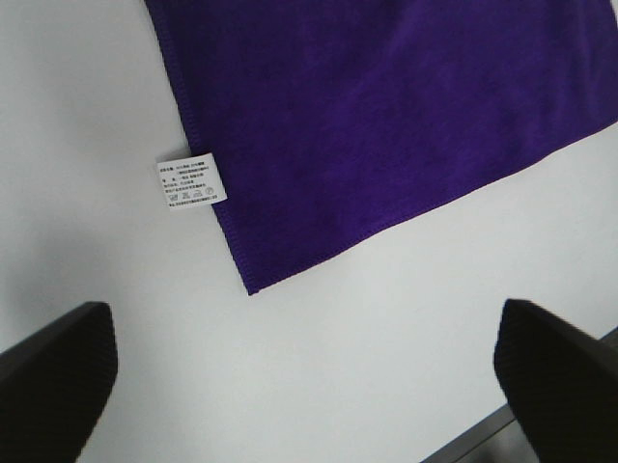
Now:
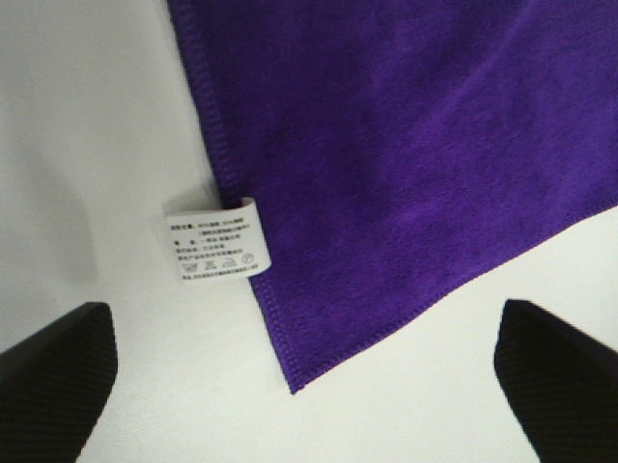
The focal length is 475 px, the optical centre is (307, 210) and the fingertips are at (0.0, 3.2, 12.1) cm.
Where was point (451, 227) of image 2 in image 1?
[364, 183]
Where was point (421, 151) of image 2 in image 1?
[334, 130]
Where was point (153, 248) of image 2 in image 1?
[150, 186]
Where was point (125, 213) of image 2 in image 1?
[132, 161]
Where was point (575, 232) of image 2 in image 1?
[481, 196]
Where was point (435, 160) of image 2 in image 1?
[346, 136]
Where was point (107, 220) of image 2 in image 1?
[122, 165]
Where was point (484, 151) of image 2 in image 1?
[384, 131]
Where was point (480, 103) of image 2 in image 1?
[376, 98]
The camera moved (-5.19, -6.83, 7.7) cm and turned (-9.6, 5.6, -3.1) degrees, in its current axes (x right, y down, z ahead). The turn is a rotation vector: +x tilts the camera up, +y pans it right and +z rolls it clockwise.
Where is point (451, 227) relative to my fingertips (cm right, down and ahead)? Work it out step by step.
In image 1: (364, 183)
Lens distortion: small
Corrected for the turn = (364, 183) rotated by (9.6, -5.6, 3.1) degrees = (322, 104)
Disparity in x = 322 − 451 = -129 px
Pixels from centre = 322 − 307 = 15 px
Depth = (focal length × move right − pixels from centre × move ahead) / disparity = (475 × (-5.19) − 15 × 7.7) / (-129) = (-2465.25 − 115.5) / (-129) = -2580.75 / (-129) = 20.0 cm
Right of the camera = (x − centre x) × depth / focal length = (451 − 307) × 20.0 / 475 = 6.1 cm
Down from the camera = (y − centre y) × depth / focal length = (227 − 210) × 20.0 / 475 = 0.7 cm
Offset = (right, down, depth) − fingertips = (6.1, 0.7, 20.0) − (0.0, 3.2, 12.1) = (6.1, -2.5, 7.9) cm
If I closed now, would that point be between the fingertips? no
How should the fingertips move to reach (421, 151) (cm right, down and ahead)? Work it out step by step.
In image 1: (334, 130)
Lens distortion: small
Corrected for the turn = (334, 130) rotated by (9.6, -5.6, 3.1) degrees = (294, 45)
Disparity in x = 294 − 421 = -127 px
Pixels from centre = 294 − 307 = -13 px
Depth = (focal length × move right − pixels from centre × move ahead) / disparity = (475 × (-5.19) − (-13) × 7.7) / (-127) = (-2465.25 − (-100.1)) / (-127) = -2365.15 / (-127) = 18.6 cm
Right of the camera = (x − centre x) × depth / focal length = (421 − 307) × 18.6 / 475 = 4.5 cm
Down from the camera = (y − centre y) × depth / focal length = (151 − 210) × 18.6 / 475 = -2.3 cm
Offset = (right, down, depth) − fingertips = (4.5, -2.3, 18.6) − (0.0, 3.2, 12.1) = (4.5, -5.5, 6.5) cm
If I closed now, would that point be between the fingertips? no
